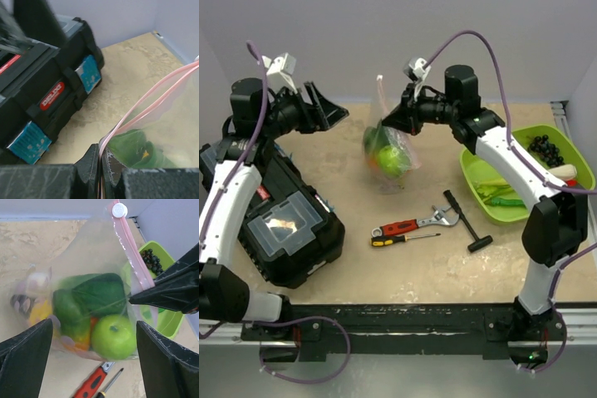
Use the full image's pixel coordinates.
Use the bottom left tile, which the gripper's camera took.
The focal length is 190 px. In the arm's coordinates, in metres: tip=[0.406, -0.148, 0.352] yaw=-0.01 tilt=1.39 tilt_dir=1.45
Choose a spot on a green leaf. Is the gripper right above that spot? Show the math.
Green leaf: pixel (96, 294)
Spot straight below the gripper: (15, 373)
Offset right in the image ≈ 0.049 m
Offset up in the image ≈ 0.081 m
Image right, in the arm's axes = (cos(yaw), sin(yaw)) = (cos(-0.01), sin(-0.01)) = (1.000, -0.010)
Image up, in the arm's axes = (-sin(yaw), cos(yaw)) = (0.010, 1.000)
Move = offset right × image right + offset up × image up = 0.049 × (1.000, -0.010) + 0.081 × (0.010, 1.000) = (0.050, 0.081) m
Target = tip + move = (0.406, -0.148) + (0.050, 0.081) = (0.456, -0.067) m
Distance to move = √(0.050² + 0.081²) = 0.095 m
Lined up (within 0.02 m)? 0.095 ≥ 0.02, so no
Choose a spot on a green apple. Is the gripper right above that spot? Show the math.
Green apple: pixel (114, 336)
Spot straight below the gripper: (15, 373)
Offset right in the image ≈ 0.092 m
Offset up in the image ≈ 0.033 m
Image right, in the arm's axes = (cos(yaw), sin(yaw)) = (cos(-0.01), sin(-0.01)) = (1.000, -0.010)
Image up, in the arm's axes = (-sin(yaw), cos(yaw)) = (0.010, 1.000)
Move = offset right × image right + offset up × image up = 0.092 × (1.000, -0.010) + 0.033 × (0.010, 1.000) = (0.092, 0.032) m
Target = tip + move = (0.406, -0.148) + (0.092, 0.032) = (0.498, -0.116) m
Distance to move = √(0.092² + 0.032²) = 0.097 m
Lined up (within 0.02 m)? 0.097 ≥ 0.02, so no
